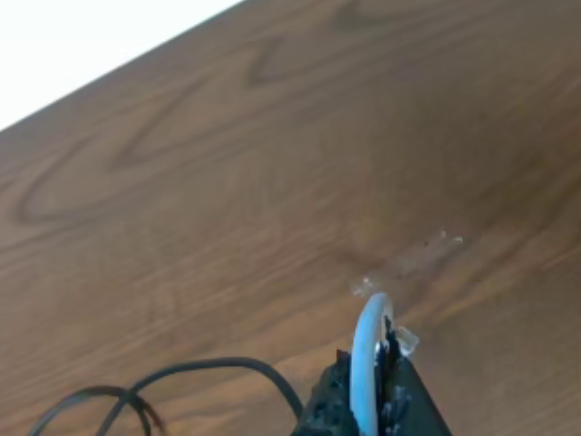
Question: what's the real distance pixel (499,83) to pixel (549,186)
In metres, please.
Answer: 0.093

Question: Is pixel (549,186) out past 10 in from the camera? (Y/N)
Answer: Y

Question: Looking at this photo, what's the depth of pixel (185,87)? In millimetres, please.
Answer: 553

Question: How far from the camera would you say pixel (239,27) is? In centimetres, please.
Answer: 55.9

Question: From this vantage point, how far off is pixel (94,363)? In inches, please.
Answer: 18.7

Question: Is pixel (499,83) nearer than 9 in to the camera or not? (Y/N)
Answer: N

